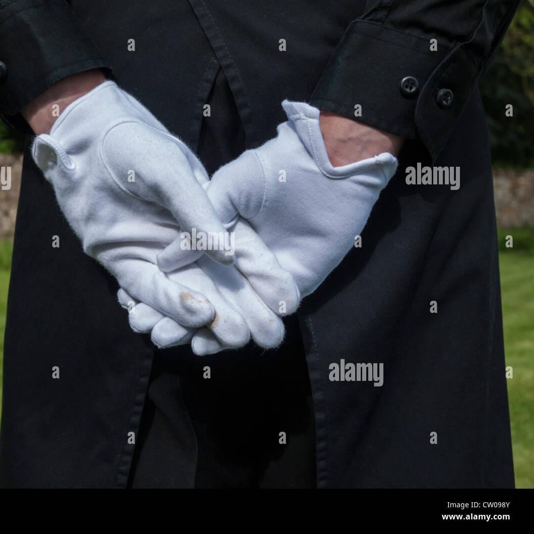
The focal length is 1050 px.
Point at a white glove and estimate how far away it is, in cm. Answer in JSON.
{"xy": [292, 203], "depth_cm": 74.4}
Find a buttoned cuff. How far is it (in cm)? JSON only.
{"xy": [397, 83], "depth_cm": 73.5}
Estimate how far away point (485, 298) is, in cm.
80.9
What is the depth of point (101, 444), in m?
0.797
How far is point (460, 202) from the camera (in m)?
0.802
